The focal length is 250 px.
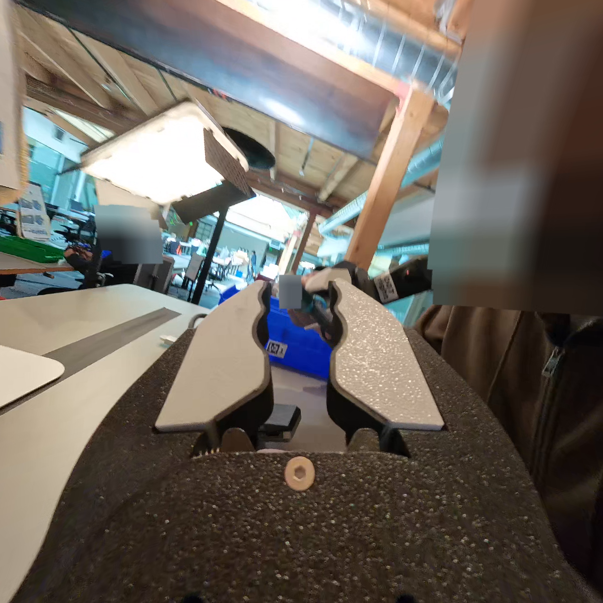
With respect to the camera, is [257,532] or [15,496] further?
[15,496]

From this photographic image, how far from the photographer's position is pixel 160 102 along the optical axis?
468.9 centimetres

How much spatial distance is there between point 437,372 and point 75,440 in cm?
27.1

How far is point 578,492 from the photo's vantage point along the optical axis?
0.256 m

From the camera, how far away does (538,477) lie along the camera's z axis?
0.296m

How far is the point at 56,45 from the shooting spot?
377.8cm

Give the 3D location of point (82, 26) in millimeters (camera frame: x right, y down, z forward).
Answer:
(-1566, -1968, 1809)

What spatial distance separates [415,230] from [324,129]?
7.901 ft

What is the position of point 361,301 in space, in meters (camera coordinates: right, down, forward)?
(0.026, 0.000, 0.108)

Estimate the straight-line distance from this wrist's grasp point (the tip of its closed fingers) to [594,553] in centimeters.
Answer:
39.9

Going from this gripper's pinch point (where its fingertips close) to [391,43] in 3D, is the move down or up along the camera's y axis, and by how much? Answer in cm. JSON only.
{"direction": "up", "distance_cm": 141.1}

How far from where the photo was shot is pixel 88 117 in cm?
485.4

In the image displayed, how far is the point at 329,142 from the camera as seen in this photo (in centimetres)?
202.7

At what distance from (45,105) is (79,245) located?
533.5cm

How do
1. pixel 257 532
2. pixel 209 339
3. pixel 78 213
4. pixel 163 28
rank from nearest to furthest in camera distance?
1. pixel 257 532
2. pixel 209 339
3. pixel 163 28
4. pixel 78 213

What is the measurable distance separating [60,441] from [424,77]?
6.933 ft

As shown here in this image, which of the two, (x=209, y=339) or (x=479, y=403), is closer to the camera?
(x=479, y=403)

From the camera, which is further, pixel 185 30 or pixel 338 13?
pixel 185 30

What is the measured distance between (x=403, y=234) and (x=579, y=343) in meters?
4.297

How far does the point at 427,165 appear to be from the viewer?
2.315 m

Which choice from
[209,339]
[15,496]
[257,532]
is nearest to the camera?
[257,532]

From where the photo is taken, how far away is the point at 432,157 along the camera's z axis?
85.80 inches

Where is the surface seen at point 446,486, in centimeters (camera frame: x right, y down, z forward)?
(2.7, 3.5, 4.8)

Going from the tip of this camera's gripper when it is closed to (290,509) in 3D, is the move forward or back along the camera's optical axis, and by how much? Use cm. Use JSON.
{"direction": "back", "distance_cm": 9.9}

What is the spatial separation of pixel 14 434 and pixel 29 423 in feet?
0.042

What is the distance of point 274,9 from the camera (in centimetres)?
139.0

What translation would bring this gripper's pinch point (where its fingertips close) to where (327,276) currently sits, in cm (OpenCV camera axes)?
(2.9, -1.8, 13.2)
